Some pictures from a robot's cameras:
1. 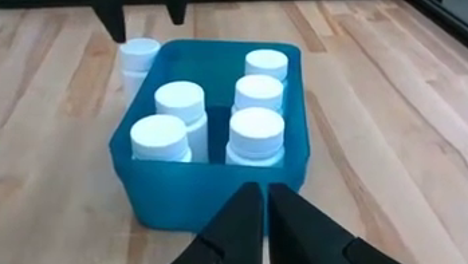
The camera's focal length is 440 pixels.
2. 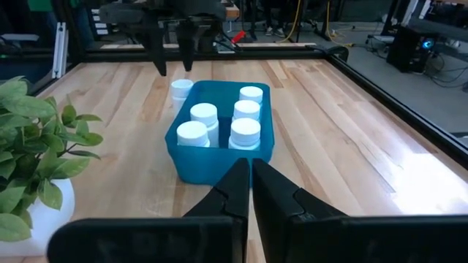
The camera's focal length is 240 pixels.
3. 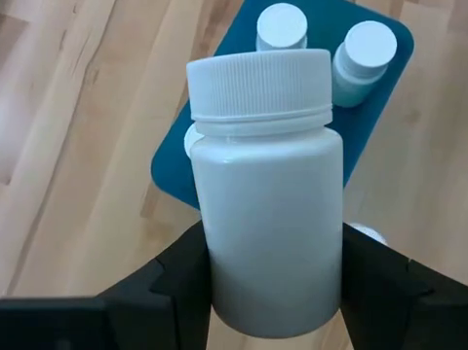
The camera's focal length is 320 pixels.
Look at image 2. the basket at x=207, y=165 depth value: 27.6 centimetres
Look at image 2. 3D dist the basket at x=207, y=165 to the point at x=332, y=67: 55.6 centimetres
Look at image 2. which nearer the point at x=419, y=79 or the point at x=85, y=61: The point at x=85, y=61
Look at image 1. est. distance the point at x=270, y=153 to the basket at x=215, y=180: 3.9 centimetres
